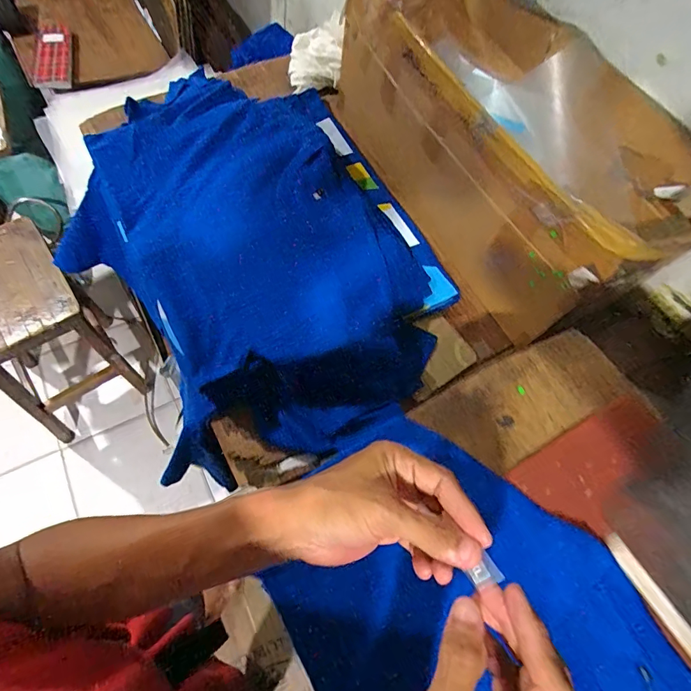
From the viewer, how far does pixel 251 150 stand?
75.1 centimetres

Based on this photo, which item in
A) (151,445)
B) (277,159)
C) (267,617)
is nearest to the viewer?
(277,159)

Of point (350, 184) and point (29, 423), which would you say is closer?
point (350, 184)

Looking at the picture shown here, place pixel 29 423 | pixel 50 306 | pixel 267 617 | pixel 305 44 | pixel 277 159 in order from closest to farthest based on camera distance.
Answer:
pixel 277 159
pixel 305 44
pixel 50 306
pixel 267 617
pixel 29 423

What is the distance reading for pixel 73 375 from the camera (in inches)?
60.89

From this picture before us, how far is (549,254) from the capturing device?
0.56 meters

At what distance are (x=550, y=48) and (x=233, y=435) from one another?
0.73 metres

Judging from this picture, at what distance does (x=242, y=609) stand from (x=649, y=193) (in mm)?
1359

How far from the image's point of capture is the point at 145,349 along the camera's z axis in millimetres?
1567

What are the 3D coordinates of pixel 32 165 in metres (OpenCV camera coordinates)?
(-1.247, -0.710, 1.594)

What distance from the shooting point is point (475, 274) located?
71.9 centimetres

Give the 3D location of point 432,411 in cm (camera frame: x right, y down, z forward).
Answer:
(9.3, 7.3, 45.9)

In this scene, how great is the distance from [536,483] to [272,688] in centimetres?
109.8

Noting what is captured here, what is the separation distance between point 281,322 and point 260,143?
0.42m

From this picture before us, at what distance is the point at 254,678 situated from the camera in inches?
43.01

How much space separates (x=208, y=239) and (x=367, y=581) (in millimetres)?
730

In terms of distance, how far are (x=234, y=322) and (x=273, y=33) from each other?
0.84 meters

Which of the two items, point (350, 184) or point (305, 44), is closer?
point (350, 184)

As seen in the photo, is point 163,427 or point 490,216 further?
point 163,427

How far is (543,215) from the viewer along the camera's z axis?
0.53 m

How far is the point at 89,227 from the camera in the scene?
0.86 meters

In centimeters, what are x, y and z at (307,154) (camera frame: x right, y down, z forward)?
(-7.2, -34.8, 77.3)

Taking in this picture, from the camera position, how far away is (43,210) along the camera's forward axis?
1.66 m
